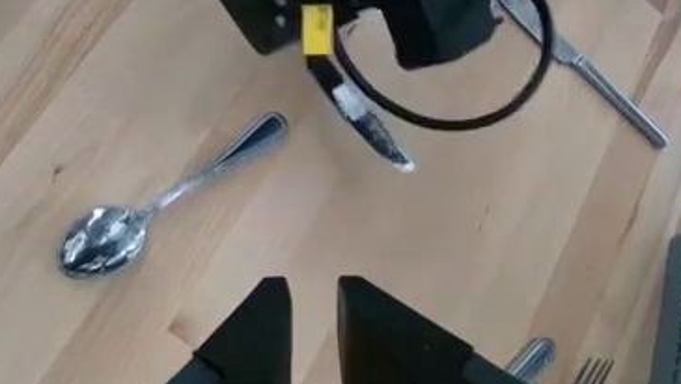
what is distance between point column 362, row 146 and point column 187, row 273
Use m. No need to be exact. Just the number.
0.16

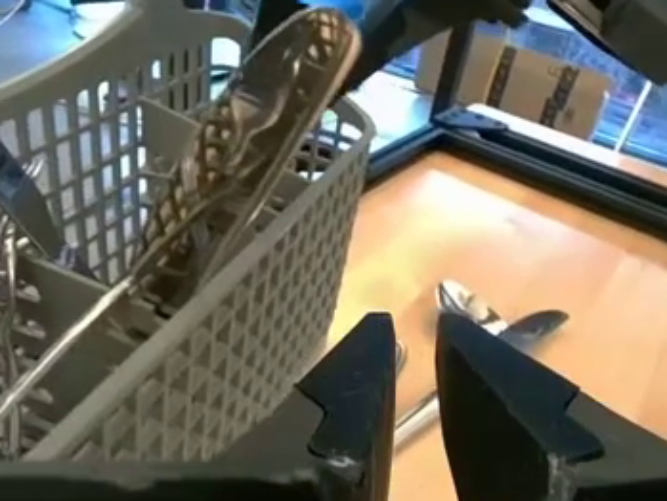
what is distance between point column 104, row 188 and point column 352, row 396
Use m. No need to be exact. Just the number.
0.21

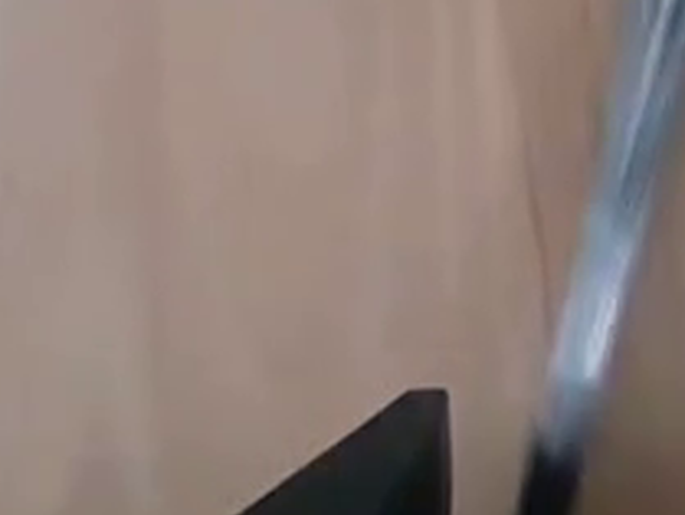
what is distance between point column 152, row 21 and point column 470, row 205
Use m. No need to be exact. Just the number.
0.05

